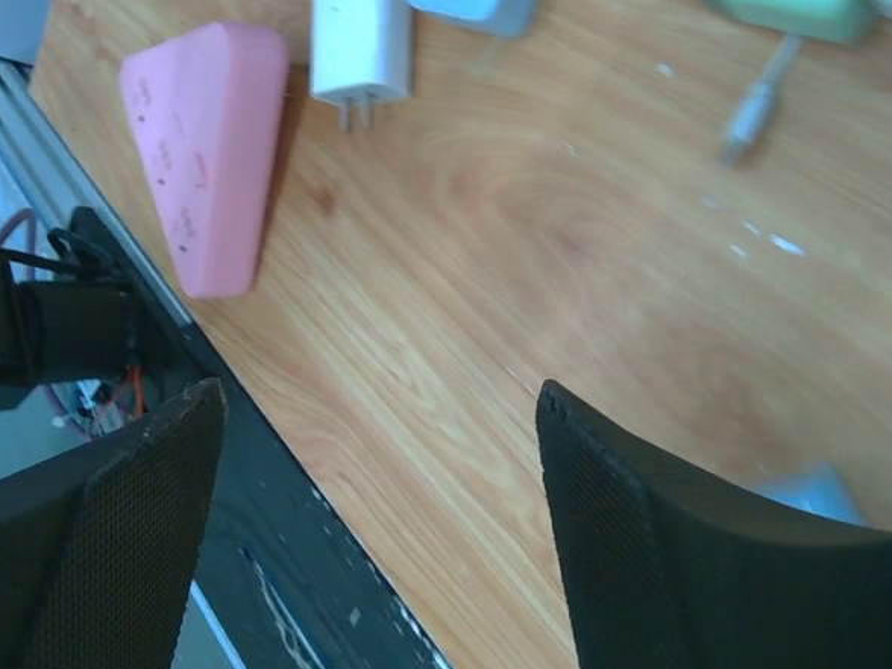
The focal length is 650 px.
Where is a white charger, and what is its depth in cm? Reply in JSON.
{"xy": [360, 76], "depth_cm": 26.5}
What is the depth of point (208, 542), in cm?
37.6
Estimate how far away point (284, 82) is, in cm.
30.3
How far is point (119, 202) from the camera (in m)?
0.437
